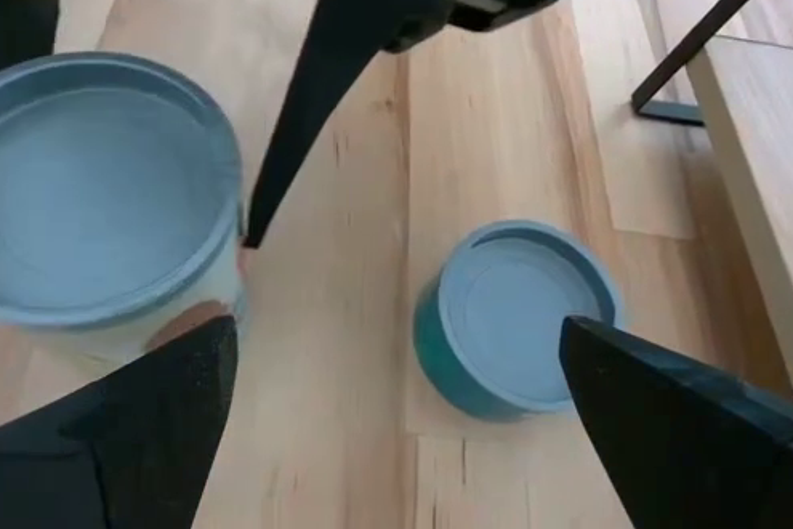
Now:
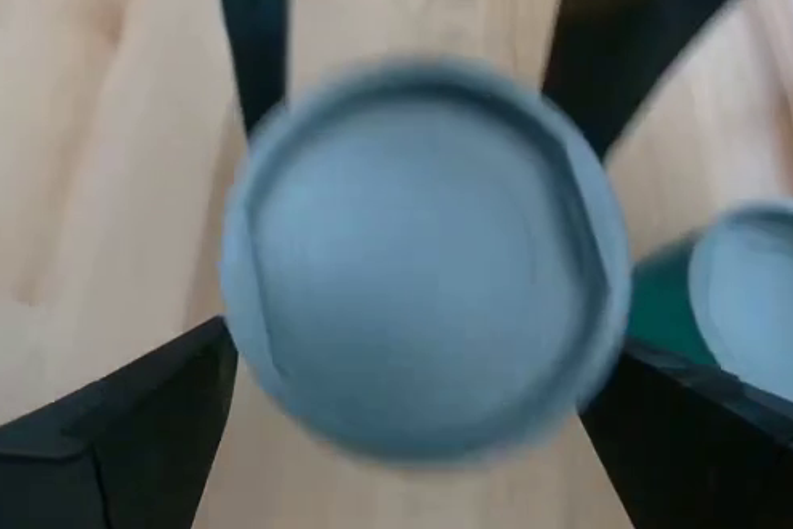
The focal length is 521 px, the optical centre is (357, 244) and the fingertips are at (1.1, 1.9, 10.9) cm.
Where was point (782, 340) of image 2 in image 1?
[518, 340]
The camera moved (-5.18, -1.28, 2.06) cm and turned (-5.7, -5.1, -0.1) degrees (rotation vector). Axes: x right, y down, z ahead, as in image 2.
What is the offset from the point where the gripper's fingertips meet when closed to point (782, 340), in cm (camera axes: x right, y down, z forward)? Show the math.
Match in image 1: (518, 340)
Lens distortion: small
Without the rotation = (518, 340) rotated by (5.7, 5.1, 0.1) degrees = (568, 290)
Disparity in x = 568 − 782 = -214 px
Pixels from centre = 568 − 357 = 211 px
Depth = (focal length × move right − pixels from centre × move ahead) / disparity = (521 × (-5.18) − 211 × 2.06) / (-214) = (-2698.78 − 434.66) / (-214) = -3133.44 / (-214) = 14.6 cm
Right of the camera = (x − centre x) × depth / focal length = (782 − 357) × 14.6 / 521 = 11.9 cm
Down from the camera = (y − centre y) × depth / focal length = (340 − 244) × 14.6 / 521 = 2.7 cm
Offset = (right, down, depth) − fingertips = (11.9, 2.7, 14.6) − (1.1, 1.9, 10.9) = (10.8, 0.8, 3.7) cm
If I closed now, would that point be between the fingertips? no
